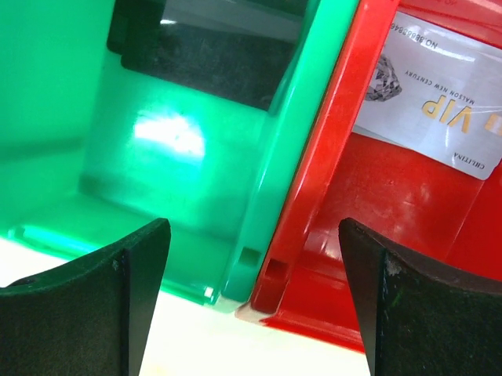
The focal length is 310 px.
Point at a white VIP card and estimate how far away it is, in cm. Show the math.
Location: (433, 102)
Opposite edges: (423, 153), (466, 37)
Apparent size = √((466 - 423)² + (153 - 37)²) = 124 px
Real size ≈ 5.8 cm
Depth = focal length × real size / apparent size = 310 × 5.8 / 124 = 14.5 cm
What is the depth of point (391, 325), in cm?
9.5
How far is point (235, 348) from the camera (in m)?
0.201
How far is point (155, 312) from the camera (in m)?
0.197
